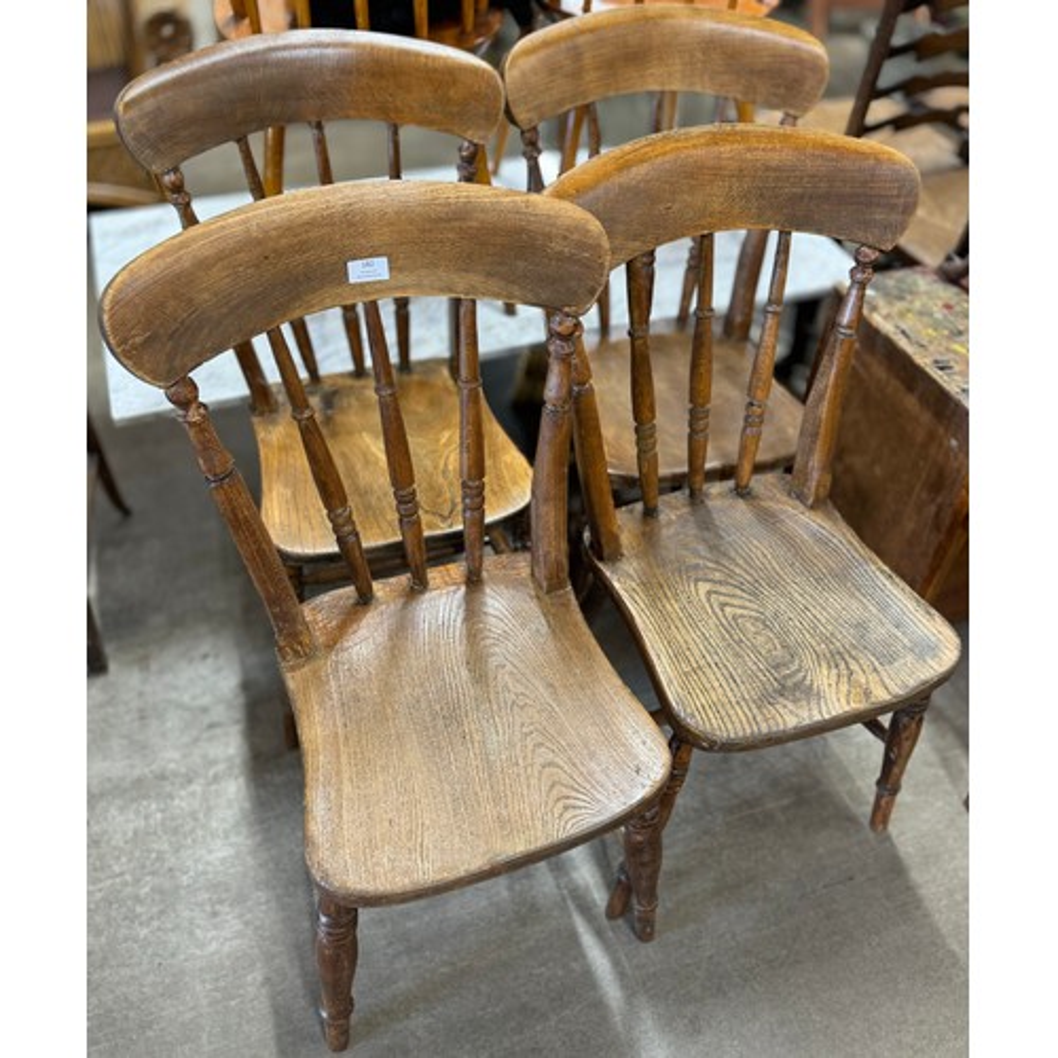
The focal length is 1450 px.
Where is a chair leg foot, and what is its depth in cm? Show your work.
Position in the image: (335, 968)
Edges: (331, 898), (337, 1050)
Span in the image = sqrt((337 - 331)^2 + (1050 - 898)^2) = 152 px
Actual span ≈ 15.6 cm
Depth = focal length * actual span / span in the image = 1450 * 15.6 / 152 = 148.8 cm
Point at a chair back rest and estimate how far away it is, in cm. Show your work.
Position in the image: (345, 271)
Edges: (108, 343), (574, 331)
Span in the image = sqrt((574 - 108)^2 + (343 - 331)^2) = 466 px
Actual span ≈ 43.2 cm
Depth = focal length * actual span / span in the image = 1450 * 43.2 / 466 = 134.4 cm
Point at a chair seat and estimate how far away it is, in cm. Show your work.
Position in the image: (460, 733)
Edges: (307, 771), (629, 690)
Span in the image = sqrt((629 - 307)^2 + (771 - 690)^2) = 332 px
Actual span ≈ 33.4 cm
Depth = focal length * actual span / span in the image = 1450 * 33.4 / 332 = 145.9 cm
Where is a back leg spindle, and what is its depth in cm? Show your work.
Position in the image: (644, 377)
Edges: (640, 254), (648, 515)
Span in the image = sqrt((648 - 640)^2 + (515 - 254)^2) = 261 px
Actual span ≈ 28.2 cm
Depth = focal length * actual span / span in the image = 1450 * 28.2 / 261 = 156.7 cm
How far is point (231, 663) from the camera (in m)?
2.047
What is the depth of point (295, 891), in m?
1.781
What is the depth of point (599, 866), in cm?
181.2
